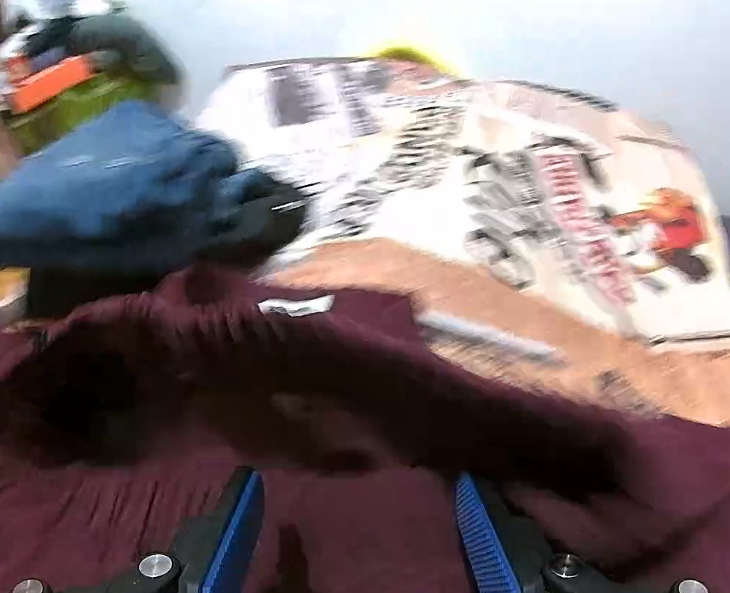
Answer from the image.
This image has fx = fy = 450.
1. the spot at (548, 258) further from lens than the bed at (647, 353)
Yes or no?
Yes
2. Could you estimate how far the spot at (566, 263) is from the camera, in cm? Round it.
Roughly 38 cm
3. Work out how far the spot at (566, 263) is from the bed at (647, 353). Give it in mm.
Roughly 112 mm
